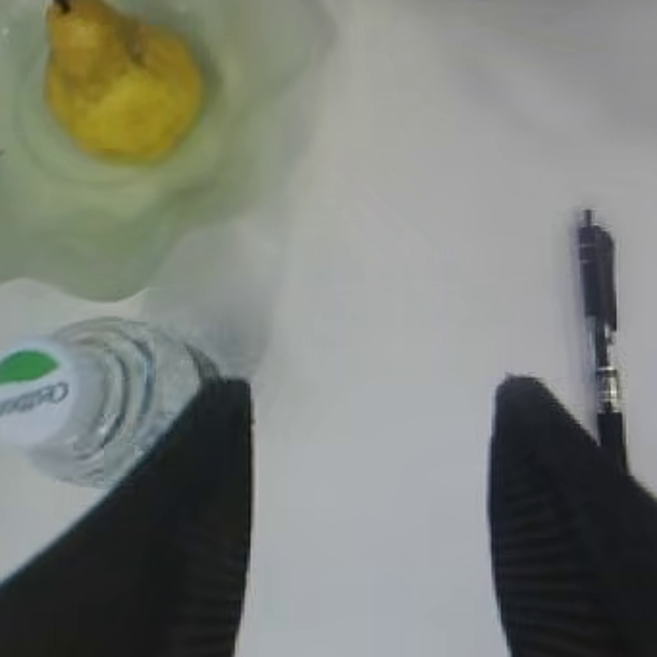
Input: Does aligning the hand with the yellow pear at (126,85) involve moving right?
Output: No.
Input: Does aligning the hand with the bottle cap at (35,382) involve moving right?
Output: No.
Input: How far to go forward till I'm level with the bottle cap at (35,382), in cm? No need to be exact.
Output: 13cm.
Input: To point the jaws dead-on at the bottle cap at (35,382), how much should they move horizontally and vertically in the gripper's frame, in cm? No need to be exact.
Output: 9cm left and 7cm down.
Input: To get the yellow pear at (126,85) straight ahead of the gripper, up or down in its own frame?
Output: Down.
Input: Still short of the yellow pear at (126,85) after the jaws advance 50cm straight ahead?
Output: No.
